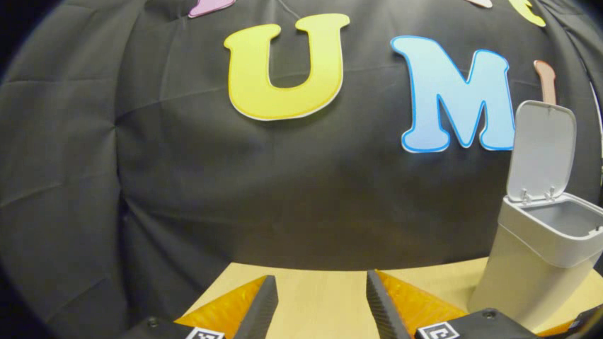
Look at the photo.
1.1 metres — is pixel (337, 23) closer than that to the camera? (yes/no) Yes.
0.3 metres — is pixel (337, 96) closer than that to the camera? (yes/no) No.
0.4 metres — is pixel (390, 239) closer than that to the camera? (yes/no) No.
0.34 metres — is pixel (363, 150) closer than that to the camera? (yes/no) No.
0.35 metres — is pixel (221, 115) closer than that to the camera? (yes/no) No.
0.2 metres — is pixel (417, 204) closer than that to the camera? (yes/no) No.
